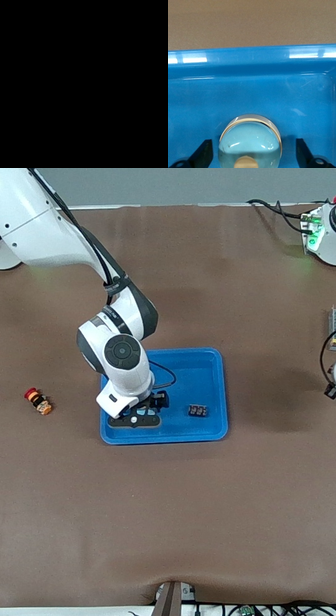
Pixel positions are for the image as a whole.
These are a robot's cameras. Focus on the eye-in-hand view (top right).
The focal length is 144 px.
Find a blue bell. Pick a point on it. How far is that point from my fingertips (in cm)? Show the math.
Where the fingertips would meet: pixel (254, 141), depth ≈ 16.4 cm
Blue bell: pixel (249, 145), depth ≈ 11.8 cm
Forward = object depth − fingertip depth = 11.8 − 16.4 = -4.6 cm
Right of the fingertips ≈ 0.0 cm
Down from the fingertips ≈ -1.3 cm
Distance = √(forward² + right² + down²) = √((-4.6)² + 0.0² + (-1.3)²) = 4.8 cm
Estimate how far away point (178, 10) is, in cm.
14.4
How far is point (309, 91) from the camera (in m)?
0.15
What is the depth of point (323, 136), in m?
0.15
